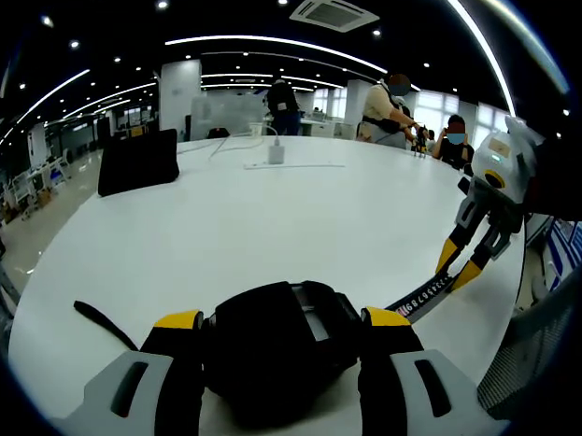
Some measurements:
[request] need distance the case at (278,344) to the surface at (181,123)
Measure in centimeters. Leave out the unit.
[reply] 503
[request] Please tell me the depth of the case at (278,344) as seen from the camera. Measure in centimeters. Leave out the unit.
[reply] 6
[request] Checking: how far is the surface at (149,120) from my camera right now? Measure in centimeters. Leave out the unit.
[reply] 357
[request] In this picture, how far from the camera is the surface at (413,210)? Measure in centimeters. Leave out the unit.
[reply] 37
[request] Using depth, how far is the surface at (215,75) from the surface at (386,142)? Measure in centimeters. Leave out the unit.
[reply] 568
[request] What is the true 3D distance from the surface at (413,210) to the surface at (149,120)? Measure in centimeters. Leave out the unit.
[reply] 553
[request] distance camera the surface at (215,75)
Measure in centimeters. Leave out the unit.
[reply] 449
